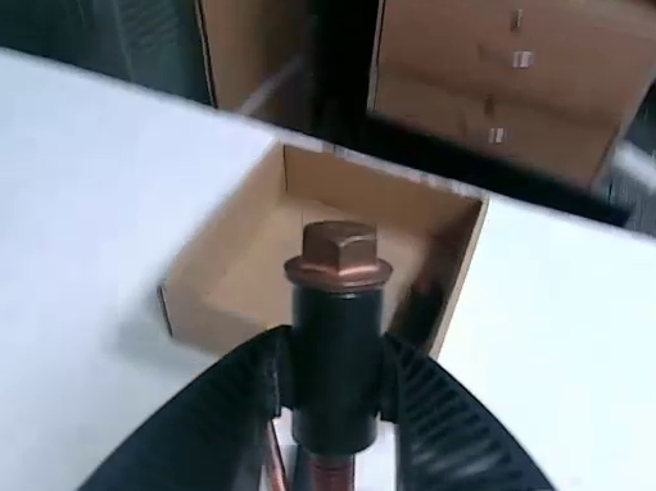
### Could you check if the sleeved bolt near <338, 351> is closer to the camera than 30 cm? True or false?
true

### Please report the distance between the lens and the point at <116, 90>.
50.6 cm from the camera.

### The point at <648, 24> or the point at <277, 116>, farther from camera?
It's the point at <277, 116>.

### Along the viewing direction, how far away is the point at <336, 441>?
That's 12.7 cm.

